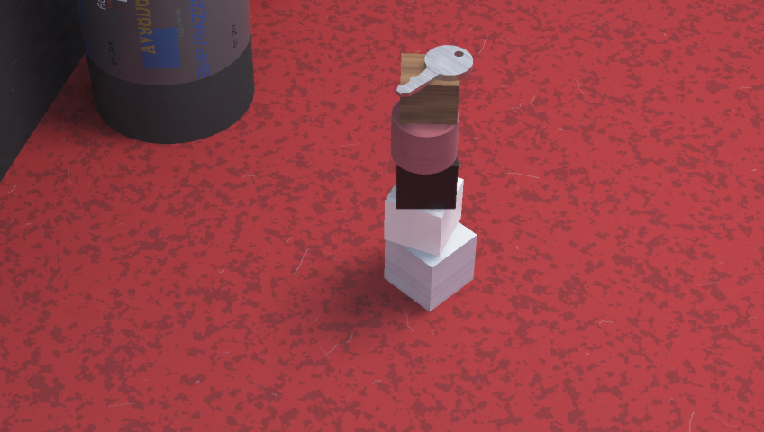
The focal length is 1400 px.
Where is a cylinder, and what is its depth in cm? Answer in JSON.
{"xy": [422, 145], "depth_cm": 58.7}
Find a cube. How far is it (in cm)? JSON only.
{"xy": [432, 270], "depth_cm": 63.6}
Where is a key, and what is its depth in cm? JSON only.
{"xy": [440, 68], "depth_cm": 57.6}
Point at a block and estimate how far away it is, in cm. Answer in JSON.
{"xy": [428, 98], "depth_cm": 57.8}
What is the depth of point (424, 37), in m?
0.807
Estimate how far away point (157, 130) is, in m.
0.732
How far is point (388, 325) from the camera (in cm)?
65.0
